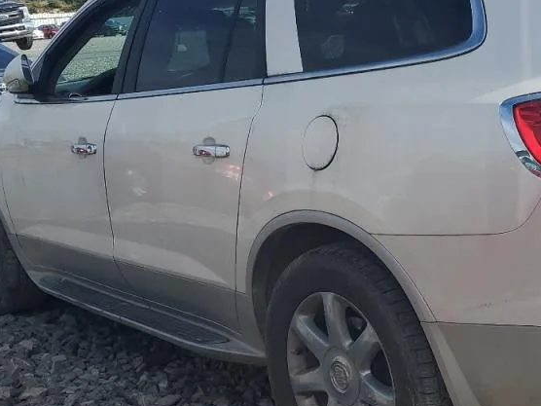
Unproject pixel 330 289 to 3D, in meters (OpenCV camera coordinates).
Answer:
(0.19, 0.27, 3.19)

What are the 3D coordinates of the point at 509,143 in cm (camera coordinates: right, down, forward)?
(63, -16, 263)

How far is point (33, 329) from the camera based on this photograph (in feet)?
18.4

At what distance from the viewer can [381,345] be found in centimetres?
306

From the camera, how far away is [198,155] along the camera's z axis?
3.80 m

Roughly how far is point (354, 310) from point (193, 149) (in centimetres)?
98

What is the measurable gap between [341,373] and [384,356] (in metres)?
0.21

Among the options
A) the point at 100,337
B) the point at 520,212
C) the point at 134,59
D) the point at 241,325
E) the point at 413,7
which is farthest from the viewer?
the point at 100,337

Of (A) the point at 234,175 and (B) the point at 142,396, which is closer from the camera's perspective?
(A) the point at 234,175

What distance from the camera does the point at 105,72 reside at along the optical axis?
4.71 metres

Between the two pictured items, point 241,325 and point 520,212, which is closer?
point 520,212

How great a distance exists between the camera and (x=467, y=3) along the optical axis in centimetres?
295

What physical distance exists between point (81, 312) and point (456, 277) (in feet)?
11.3

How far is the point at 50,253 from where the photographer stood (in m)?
5.16

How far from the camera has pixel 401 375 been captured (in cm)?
299

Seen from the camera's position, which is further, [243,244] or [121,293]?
[121,293]

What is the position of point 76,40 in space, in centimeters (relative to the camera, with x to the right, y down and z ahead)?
(-91, -77, 495)

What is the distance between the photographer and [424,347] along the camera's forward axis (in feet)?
9.70

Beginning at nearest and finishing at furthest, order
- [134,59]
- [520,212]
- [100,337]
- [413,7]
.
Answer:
[520,212], [413,7], [134,59], [100,337]

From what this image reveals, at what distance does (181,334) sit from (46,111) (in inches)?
59.9

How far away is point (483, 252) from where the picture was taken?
2.71 metres

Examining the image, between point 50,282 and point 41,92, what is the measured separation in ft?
3.13

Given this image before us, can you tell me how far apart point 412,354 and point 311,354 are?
577 mm
